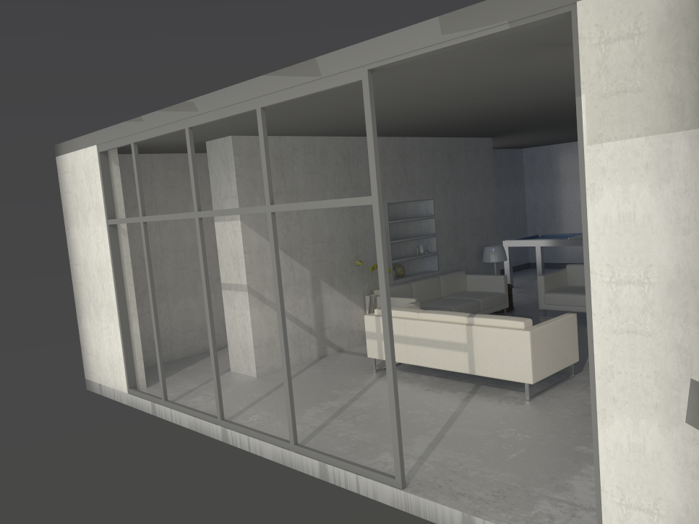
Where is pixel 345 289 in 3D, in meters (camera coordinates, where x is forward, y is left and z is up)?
(7.58, 0.04, -0.33)

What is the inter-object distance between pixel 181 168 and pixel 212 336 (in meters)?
3.34

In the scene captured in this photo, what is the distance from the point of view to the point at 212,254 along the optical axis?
821 centimetres

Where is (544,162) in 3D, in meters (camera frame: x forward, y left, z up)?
(12.95, -3.96, 2.02)

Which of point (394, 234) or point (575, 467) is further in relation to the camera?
point (394, 234)

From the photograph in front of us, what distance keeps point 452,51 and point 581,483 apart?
2565 mm

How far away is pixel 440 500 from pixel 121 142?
166 inches

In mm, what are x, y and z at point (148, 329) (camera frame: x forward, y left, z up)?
(7620, 2381, -797)

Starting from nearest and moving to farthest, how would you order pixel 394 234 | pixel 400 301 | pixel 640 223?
pixel 640 223 → pixel 400 301 → pixel 394 234

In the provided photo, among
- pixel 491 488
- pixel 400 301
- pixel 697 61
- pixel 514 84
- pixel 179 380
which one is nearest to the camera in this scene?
pixel 697 61

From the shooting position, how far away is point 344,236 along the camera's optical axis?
7560 millimetres

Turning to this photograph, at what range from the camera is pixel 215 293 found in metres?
8.24

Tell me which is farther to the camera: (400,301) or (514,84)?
(400,301)

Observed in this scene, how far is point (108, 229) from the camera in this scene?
635 cm

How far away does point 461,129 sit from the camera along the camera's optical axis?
7948 millimetres

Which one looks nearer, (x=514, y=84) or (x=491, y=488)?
(x=491, y=488)

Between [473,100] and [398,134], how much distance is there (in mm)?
2516

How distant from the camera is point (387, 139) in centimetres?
805

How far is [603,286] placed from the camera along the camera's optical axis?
2766 mm

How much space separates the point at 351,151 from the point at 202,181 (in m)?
1.96

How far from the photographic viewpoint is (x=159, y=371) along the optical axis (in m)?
5.97

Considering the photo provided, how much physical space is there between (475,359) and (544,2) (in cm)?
338

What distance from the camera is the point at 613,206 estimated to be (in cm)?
269
